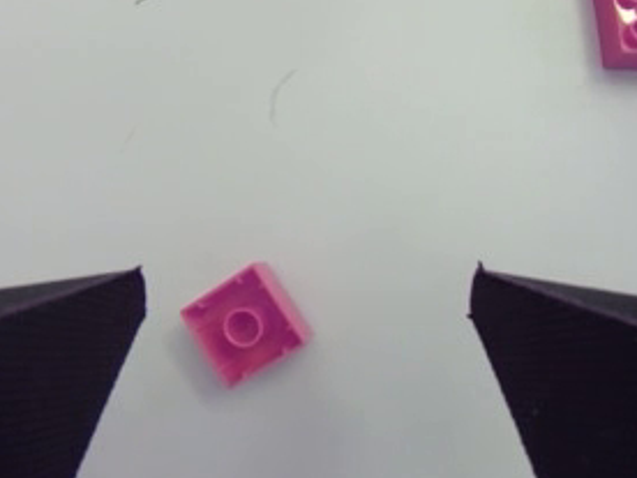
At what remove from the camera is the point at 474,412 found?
180mm

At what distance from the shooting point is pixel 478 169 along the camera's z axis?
0.18m

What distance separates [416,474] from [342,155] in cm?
12.3

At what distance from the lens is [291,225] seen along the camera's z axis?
190 mm

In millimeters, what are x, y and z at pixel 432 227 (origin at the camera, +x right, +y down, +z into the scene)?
(40, -3, 183)

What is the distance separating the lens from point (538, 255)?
17.8cm

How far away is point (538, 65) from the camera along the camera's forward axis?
179 mm

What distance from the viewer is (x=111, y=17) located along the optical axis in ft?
0.66

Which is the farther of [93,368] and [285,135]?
[285,135]

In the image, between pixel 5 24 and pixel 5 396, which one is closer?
pixel 5 396

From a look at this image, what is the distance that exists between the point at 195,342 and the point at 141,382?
29 mm

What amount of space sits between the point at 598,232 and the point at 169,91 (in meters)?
0.17

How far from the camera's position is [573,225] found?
6.95 inches

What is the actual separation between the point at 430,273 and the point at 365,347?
0.04 meters

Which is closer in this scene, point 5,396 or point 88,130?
point 5,396

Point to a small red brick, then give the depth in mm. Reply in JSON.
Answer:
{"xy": [243, 326], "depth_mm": 172}

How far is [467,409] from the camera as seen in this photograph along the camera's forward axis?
0.18m

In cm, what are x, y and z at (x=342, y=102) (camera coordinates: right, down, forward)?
(0.9, -5.0, 18.8)
